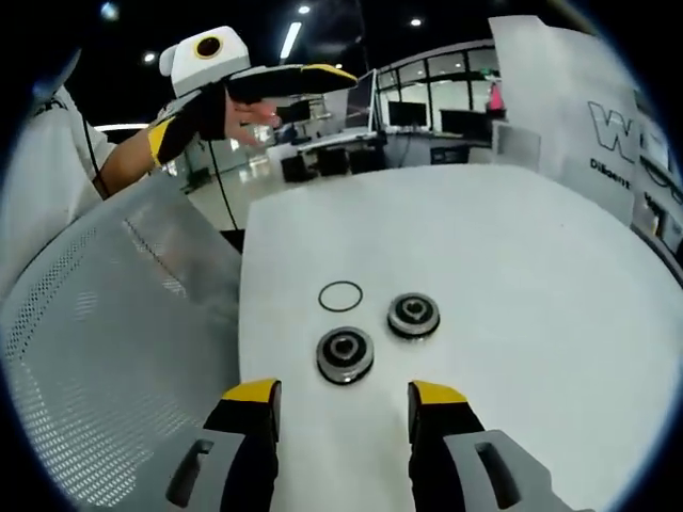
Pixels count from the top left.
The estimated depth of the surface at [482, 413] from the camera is 4.4 in.
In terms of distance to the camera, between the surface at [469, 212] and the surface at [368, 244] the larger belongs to the surface at [469, 212].
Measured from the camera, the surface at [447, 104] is 105.1 in away.
